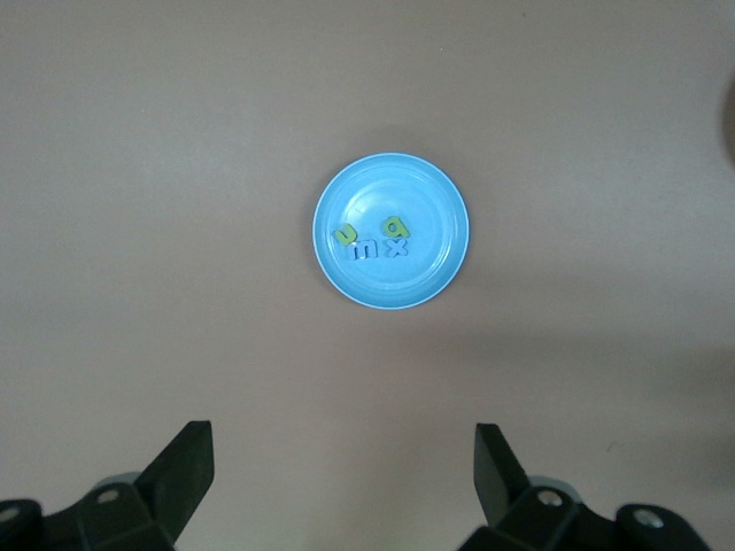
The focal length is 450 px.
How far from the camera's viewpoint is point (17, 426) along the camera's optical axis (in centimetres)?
63.3

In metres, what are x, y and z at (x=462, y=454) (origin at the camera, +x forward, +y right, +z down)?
(0.644, 0.132, 0.252)

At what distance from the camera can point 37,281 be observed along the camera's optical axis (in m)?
0.602

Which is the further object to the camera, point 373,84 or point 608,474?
point 608,474

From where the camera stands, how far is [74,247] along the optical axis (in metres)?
0.595

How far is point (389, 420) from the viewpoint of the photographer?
0.636 meters

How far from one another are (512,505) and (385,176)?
50.2 centimetres

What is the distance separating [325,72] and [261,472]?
56.1 cm

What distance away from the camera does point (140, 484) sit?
0.116 meters

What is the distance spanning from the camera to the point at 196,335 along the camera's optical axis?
615mm

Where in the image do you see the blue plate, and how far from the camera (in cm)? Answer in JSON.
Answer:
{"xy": [391, 246], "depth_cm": 58.9}

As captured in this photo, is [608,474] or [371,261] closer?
[371,261]

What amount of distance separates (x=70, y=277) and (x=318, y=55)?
44.5cm

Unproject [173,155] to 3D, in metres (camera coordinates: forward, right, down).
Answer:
(0.577, -0.257, -0.163)

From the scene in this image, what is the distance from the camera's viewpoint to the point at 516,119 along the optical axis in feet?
1.882

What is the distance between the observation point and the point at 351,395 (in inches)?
24.79

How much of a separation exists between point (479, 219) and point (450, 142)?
0.107 meters
